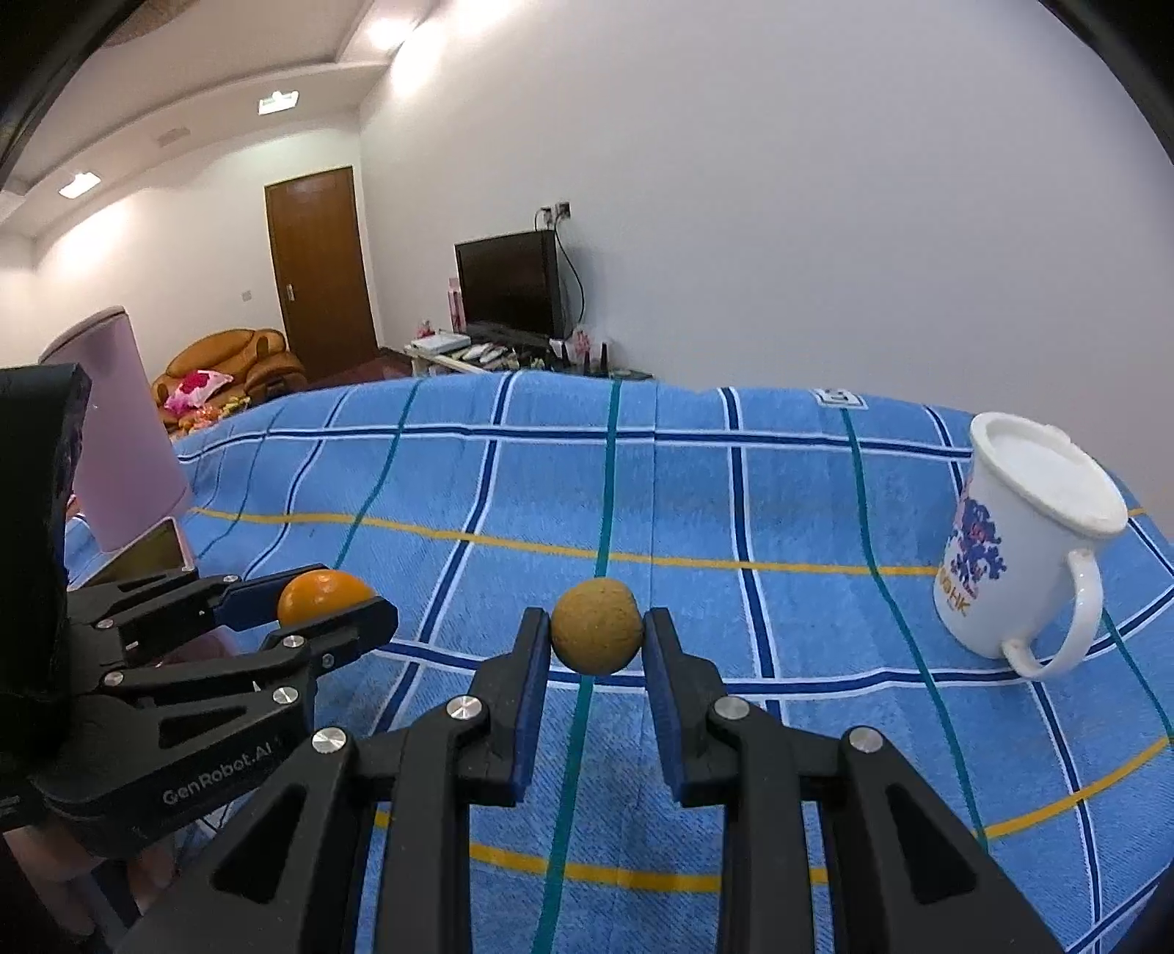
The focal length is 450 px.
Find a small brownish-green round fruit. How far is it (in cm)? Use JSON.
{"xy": [596, 630], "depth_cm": 11.1}
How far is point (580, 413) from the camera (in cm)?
28.5
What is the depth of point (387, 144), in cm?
236.4
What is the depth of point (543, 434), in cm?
28.3
